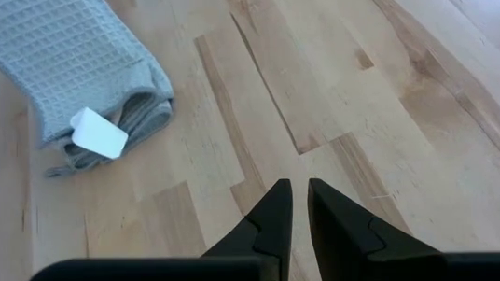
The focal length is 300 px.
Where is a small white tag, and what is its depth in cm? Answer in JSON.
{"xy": [99, 133], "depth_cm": 23.8}
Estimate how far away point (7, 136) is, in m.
0.286
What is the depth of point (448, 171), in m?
0.205
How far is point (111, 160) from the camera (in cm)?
25.4
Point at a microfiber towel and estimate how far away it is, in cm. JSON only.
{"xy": [67, 42], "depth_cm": 23.7}
